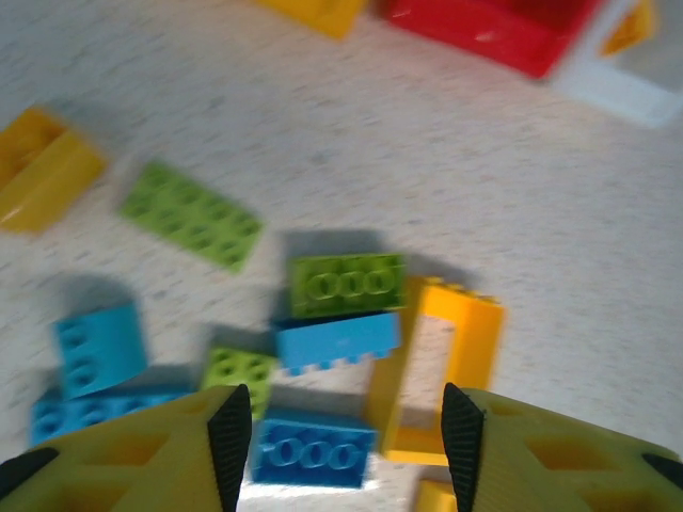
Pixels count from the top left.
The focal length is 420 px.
To get the yellow block located at (x=43, y=181) more centred, should the arm rotate the camera a bit left?

yes

Excluding the object nearer the left edge of the view, which one remains, the yellow block located at (x=43, y=181) or the green brick located at (x=347, y=283)?

the green brick

With y measured upward from the image's bottom edge, which of the yellow block located at (x=43, y=181) or the dark blue brick located at (x=313, y=450) comes first when sorting by y ascending?

the dark blue brick

